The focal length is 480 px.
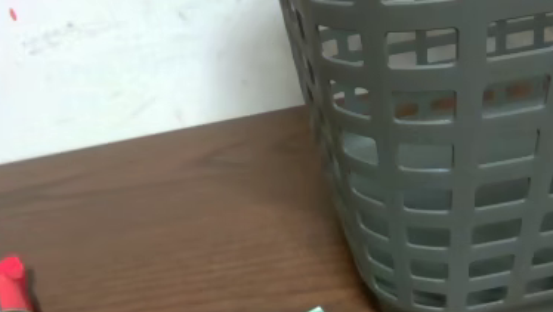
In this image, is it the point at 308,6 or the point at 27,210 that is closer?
the point at 308,6

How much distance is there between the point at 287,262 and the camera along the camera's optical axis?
1.187 ft

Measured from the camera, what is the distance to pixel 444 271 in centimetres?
23.1

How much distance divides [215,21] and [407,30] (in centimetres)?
44.2

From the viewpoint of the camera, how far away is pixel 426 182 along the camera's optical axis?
0.194 metres

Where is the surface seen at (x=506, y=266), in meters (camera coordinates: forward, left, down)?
(0.225, -0.113, 0.054)

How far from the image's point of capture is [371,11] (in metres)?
0.160

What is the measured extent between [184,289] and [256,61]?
324 mm

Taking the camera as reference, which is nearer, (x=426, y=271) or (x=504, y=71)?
(x=504, y=71)

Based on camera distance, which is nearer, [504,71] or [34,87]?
[504,71]

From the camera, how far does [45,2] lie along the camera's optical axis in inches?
21.40

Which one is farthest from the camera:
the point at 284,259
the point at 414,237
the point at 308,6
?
the point at 284,259

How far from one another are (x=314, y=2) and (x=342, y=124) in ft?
0.168

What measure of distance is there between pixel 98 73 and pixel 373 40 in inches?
19.07

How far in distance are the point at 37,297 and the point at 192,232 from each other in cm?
12.9

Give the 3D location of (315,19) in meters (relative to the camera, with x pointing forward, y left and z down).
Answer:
(0.184, -0.015, -0.051)

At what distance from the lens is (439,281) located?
22.6 centimetres

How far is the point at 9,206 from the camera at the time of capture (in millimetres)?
515

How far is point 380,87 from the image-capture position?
175 millimetres

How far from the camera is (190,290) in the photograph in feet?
1.160

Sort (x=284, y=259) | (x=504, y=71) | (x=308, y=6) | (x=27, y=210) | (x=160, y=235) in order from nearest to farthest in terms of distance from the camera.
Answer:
(x=504, y=71) < (x=308, y=6) < (x=284, y=259) < (x=160, y=235) < (x=27, y=210)

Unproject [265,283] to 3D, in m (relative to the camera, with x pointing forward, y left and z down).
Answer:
(0.346, 0.008, 0.093)

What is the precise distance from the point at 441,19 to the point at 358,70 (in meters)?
0.035
